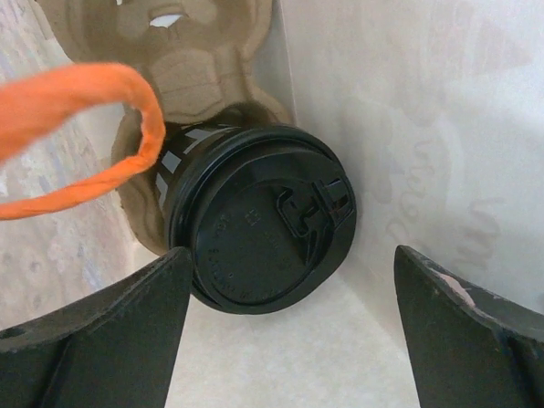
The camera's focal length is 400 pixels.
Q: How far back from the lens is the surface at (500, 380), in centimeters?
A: 6.9 centimeters
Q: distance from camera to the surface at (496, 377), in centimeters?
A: 7.0 centimeters
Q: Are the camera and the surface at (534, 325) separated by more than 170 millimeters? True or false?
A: False
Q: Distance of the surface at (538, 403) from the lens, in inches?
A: 2.3 inches
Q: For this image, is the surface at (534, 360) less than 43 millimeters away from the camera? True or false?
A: False
